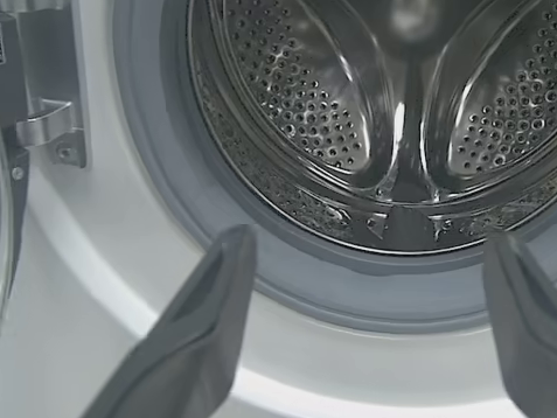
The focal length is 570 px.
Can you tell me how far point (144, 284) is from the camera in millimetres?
420

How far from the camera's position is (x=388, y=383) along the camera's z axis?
16.38 inches

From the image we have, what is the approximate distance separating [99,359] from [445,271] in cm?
25.3

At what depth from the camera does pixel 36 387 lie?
0.477 meters

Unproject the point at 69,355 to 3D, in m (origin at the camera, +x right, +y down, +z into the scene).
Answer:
(-0.147, 0.105, 0.449)

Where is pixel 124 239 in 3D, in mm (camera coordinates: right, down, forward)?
(-99, 20, 405)

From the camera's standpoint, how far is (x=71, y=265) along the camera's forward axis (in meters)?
0.404

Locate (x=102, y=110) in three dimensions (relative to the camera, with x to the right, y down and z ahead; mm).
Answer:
(-100, -57, 354)

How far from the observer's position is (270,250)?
1.308 feet

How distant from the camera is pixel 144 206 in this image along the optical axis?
388mm

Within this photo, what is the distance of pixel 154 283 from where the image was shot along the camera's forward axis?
0.419 metres

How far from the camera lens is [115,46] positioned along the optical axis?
0.330m

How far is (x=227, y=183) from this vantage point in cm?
39.4
